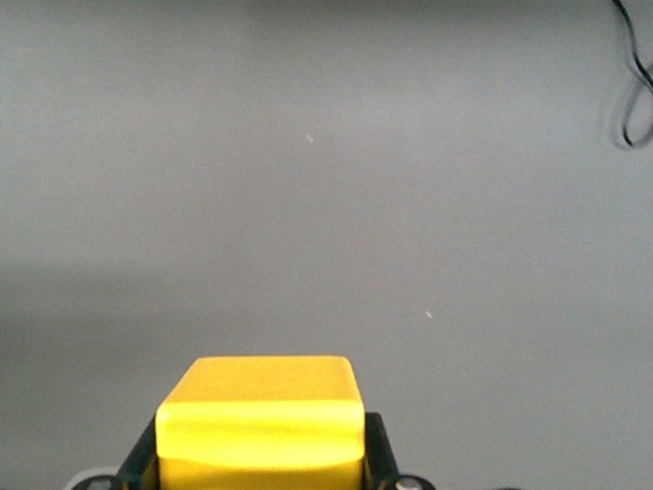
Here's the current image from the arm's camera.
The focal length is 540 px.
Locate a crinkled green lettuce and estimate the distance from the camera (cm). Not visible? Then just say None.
None
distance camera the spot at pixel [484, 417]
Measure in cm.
63.1cm
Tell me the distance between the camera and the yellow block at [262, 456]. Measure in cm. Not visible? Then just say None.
12.4cm
